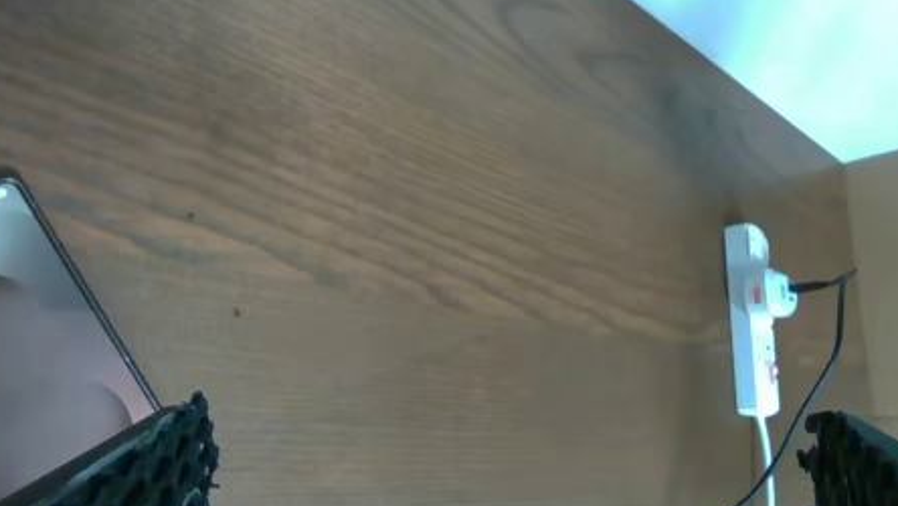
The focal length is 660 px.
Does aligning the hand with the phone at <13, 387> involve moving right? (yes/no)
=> no
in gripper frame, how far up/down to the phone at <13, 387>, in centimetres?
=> down by 10.2 centimetres
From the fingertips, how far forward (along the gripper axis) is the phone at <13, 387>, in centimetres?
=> around 13.0 centimetres
